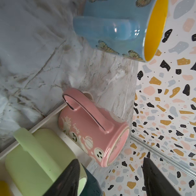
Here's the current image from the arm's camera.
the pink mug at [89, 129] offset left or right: Left 3.6 centimetres
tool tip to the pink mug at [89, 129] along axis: 8.4 centimetres
